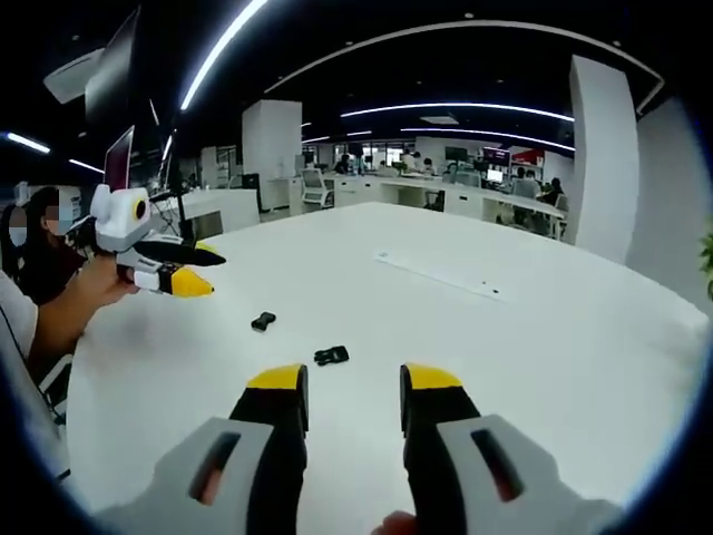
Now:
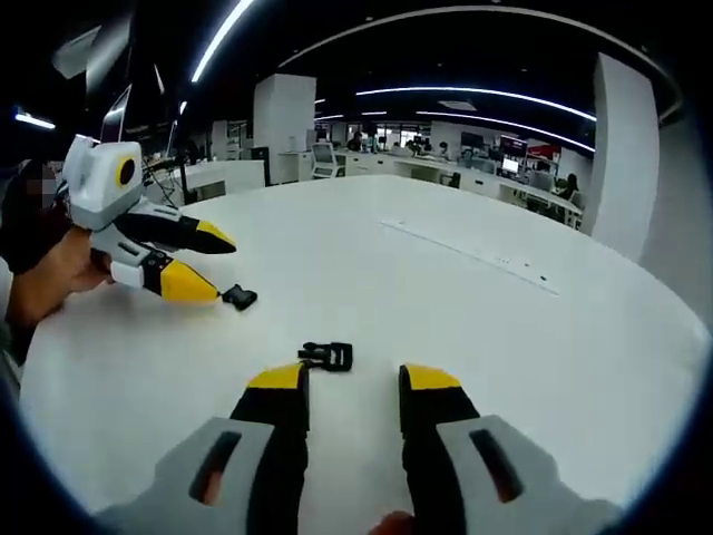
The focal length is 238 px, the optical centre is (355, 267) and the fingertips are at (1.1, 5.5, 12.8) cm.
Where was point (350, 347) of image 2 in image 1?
[346, 350]
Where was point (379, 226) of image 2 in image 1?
[367, 261]
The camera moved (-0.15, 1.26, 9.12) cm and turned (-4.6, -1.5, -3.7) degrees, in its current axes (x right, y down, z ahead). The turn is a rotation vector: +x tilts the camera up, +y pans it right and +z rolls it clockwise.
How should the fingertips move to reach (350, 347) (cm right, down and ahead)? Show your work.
Match in image 1: (346, 350)
Lens distortion: too large to triangulate
Estimated depth: about 13.7 cm
Right of the camera: about -0.3 cm
Down from the camera: about 4.8 cm
Offset = (right, down, depth) - fingertips = (-0.3, 4.8, 13.7) - (1.1, 5.5, 12.8) = (-1.4, -0.7, 0.9) cm
Between the fingers? maybe
